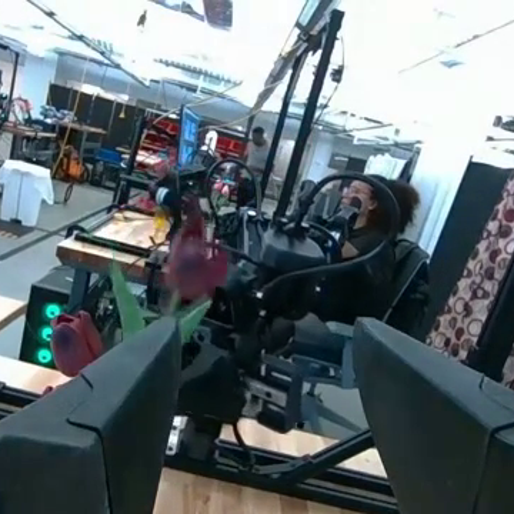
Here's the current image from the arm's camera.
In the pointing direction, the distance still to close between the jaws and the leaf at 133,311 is 30.1cm.
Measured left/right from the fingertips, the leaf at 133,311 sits 10.3cm left.
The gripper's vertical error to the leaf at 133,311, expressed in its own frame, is 14.1cm down.
